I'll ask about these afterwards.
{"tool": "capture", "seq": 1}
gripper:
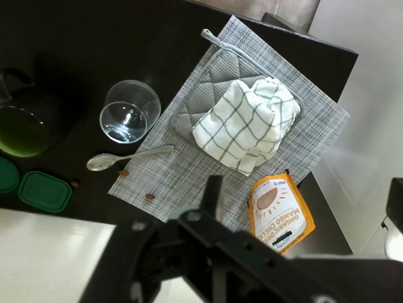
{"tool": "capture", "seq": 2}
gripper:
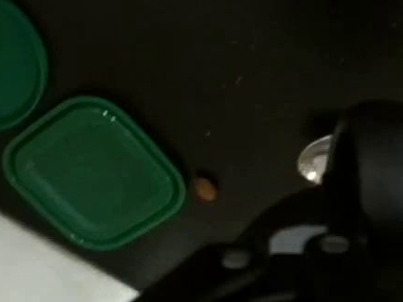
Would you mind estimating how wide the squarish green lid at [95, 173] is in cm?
Somewhere near 9.3 cm.
